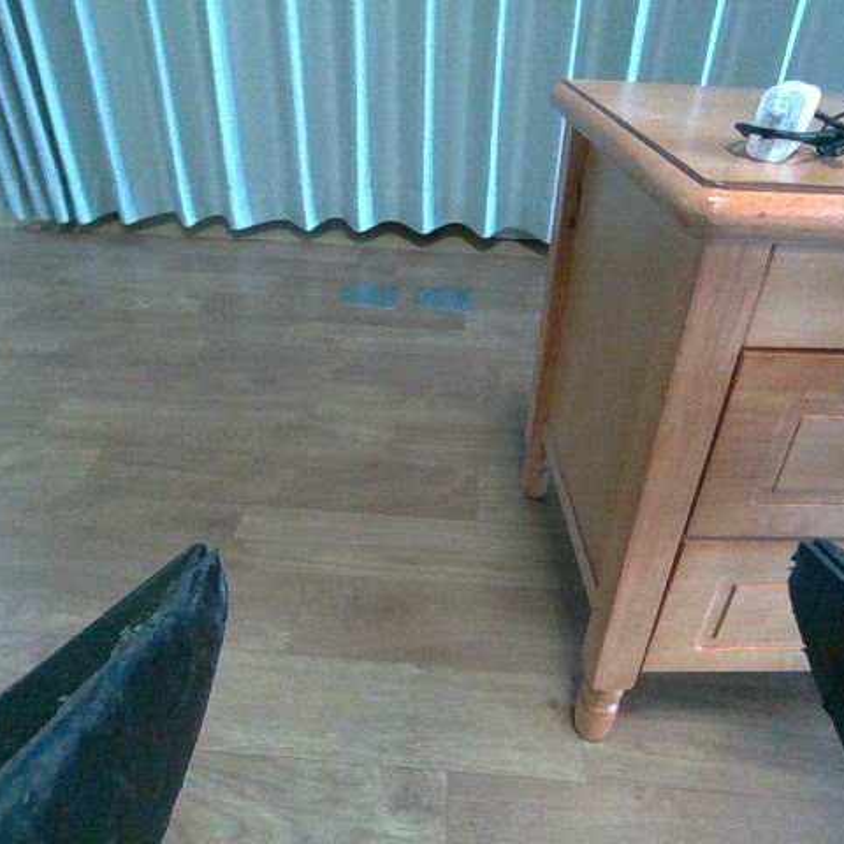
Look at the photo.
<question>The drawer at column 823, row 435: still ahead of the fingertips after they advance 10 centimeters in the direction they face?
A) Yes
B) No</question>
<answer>A</answer>
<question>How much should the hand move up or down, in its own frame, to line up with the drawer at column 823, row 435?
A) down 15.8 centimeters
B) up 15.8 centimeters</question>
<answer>A</answer>
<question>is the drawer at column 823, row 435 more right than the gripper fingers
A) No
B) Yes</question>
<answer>B</answer>
